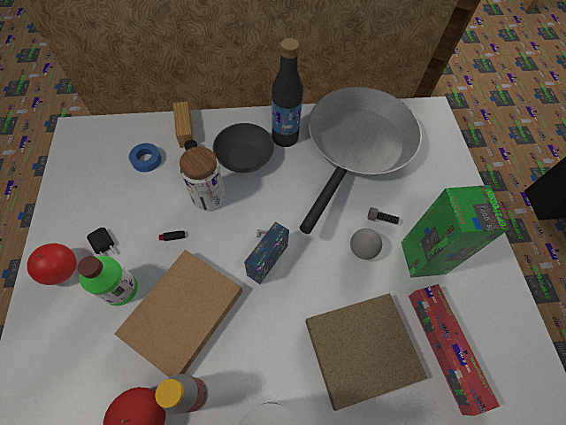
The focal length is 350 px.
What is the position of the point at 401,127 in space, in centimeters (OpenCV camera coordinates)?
(26.5, -19.2, 78.8)

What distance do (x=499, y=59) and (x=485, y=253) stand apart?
2.123m

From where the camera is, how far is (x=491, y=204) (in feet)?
1.593

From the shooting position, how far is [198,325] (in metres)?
0.559

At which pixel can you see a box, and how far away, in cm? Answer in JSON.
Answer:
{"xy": [453, 351], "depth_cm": 54.3}

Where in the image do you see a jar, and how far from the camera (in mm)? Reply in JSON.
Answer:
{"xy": [202, 178], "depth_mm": 592}

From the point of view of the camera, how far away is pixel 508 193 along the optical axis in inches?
69.03

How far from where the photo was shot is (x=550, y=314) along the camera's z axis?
1.475m

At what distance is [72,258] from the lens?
1.955ft

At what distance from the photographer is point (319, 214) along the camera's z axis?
0.621 metres

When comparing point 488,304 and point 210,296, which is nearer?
point 210,296

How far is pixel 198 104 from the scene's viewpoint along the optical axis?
990 millimetres

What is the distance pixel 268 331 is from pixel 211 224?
22.7 cm

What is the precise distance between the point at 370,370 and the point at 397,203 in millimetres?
327

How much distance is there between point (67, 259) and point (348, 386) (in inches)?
19.52

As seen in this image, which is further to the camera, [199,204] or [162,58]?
[162,58]

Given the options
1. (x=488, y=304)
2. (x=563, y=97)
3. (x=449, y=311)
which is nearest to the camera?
(x=449, y=311)

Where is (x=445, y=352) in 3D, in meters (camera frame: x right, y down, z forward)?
(0.251, 0.217, 0.543)

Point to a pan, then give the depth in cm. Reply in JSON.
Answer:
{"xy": [360, 138], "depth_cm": 78.1}

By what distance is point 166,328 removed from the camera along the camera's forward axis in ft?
1.820

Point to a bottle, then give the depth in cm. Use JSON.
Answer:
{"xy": [286, 96], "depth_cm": 64.3}
